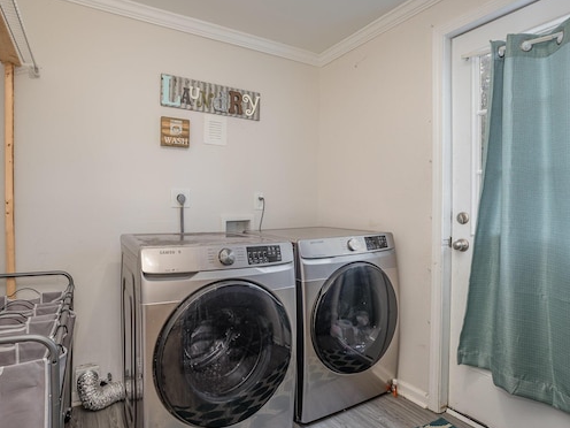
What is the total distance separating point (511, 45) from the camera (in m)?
1.55

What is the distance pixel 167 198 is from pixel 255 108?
0.91 meters

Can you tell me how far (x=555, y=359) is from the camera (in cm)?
149

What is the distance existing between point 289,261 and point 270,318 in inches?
10.4

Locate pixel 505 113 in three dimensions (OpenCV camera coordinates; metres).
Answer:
(0.99, -0.46, 1.58)

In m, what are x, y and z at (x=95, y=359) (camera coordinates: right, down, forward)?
(-1.07, 0.82, 1.80)

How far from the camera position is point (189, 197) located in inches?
81.7

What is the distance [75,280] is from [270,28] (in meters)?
2.00

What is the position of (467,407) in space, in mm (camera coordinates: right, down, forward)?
(944, 1014, 1849)

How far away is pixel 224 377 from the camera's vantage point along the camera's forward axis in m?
1.42

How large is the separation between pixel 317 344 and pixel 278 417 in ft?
1.21

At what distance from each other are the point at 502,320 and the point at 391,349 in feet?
2.07

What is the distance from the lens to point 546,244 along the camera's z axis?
1495 mm

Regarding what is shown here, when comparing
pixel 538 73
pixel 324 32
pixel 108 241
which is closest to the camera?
pixel 538 73

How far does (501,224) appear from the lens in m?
1.60

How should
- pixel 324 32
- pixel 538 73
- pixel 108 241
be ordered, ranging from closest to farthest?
pixel 538 73 → pixel 108 241 → pixel 324 32

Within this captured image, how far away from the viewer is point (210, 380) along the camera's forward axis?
4.53 ft

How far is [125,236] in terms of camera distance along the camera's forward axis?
1.72m

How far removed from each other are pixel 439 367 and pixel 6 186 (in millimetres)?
2450

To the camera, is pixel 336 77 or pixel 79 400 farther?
pixel 336 77

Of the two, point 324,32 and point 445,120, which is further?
point 324,32

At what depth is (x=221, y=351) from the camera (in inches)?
55.8
